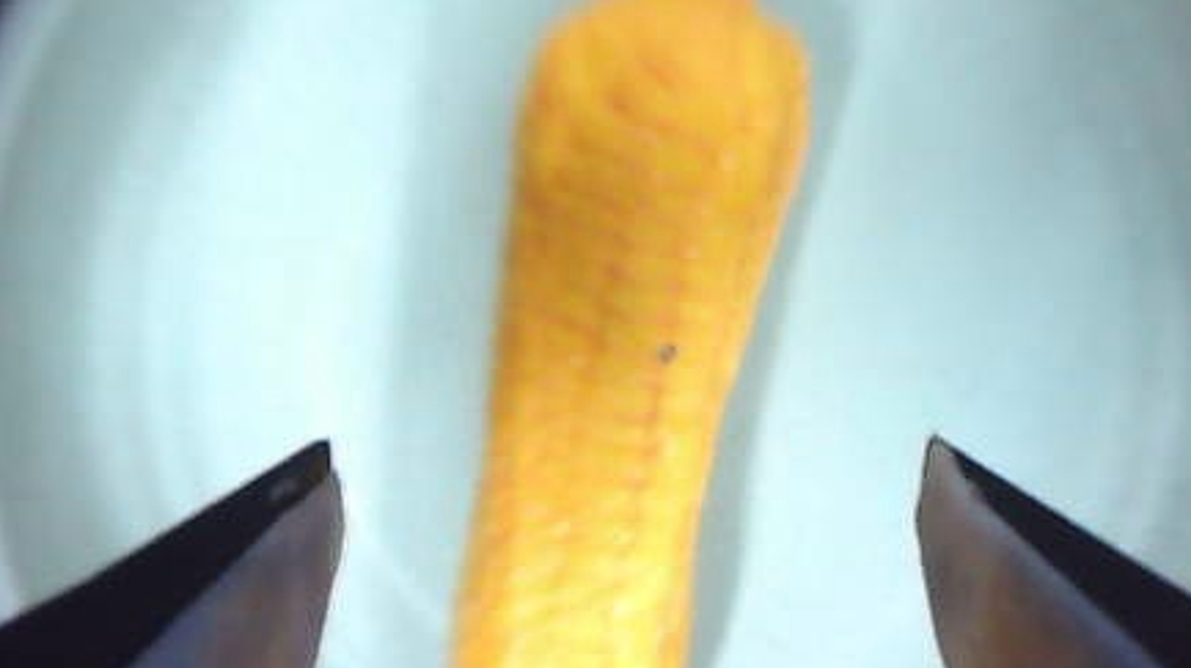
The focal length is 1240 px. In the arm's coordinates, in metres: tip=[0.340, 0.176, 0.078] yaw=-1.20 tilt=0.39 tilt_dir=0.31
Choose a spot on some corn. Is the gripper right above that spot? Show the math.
Corn: pixel (664, 114)
Going straight down, the gripper lands at: (628, 440)
Gap right in the image ≈ 0.004 m
Gap up in the image ≈ 0.040 m
Image right, in the arm's axes = (cos(yaw), sin(yaw)) = (cos(-1.20), sin(-1.20)) = (0.362, -0.932)
Image up, in the arm's axes = (-sin(yaw), cos(yaw)) = (0.932, 0.362)
Move = gap right · image right + gap up · image up = 0.004 · (0.362, -0.932) + 0.040 · (0.932, 0.362) = (0.039, 0.011) m
Goal = tip + move = (0.340, 0.176) + (0.039, 0.011) = (0.379, 0.187) m
Distance to move = √(0.039² + 0.011²) = 0.041 m
Lined up (within 0.02 m)? 0.041 ≥ 0.02, so no
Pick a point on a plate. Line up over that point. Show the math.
Plate: pixel (1093, 235)
Going straight down, the gripper lands at: (628, 440)
Gap right in the image ≈ 0.073 m
Gap up in the image ≈ 0.027 m
Image right, in the arm's axes = (cos(yaw), sin(yaw)) = (cos(-1.20), sin(-1.20)) = (0.362, -0.932)
Image up, in the arm's axes = (-sin(yaw), cos(yaw)) = (0.932, 0.362)
Move = gap right · image right + gap up · image up = 0.073 · (0.362, -0.932) + 0.027 · (0.932, 0.362) = (0.052, -0.058) m
Goal = tip + move = (0.340, 0.176) + (0.052, -0.058) = (0.392, 0.118) m
Distance to move = √(0.052² + (-0.058)²) = 0.078 m
Already lined up (within 0.02 m)? 0.078 ≥ 0.02, so no
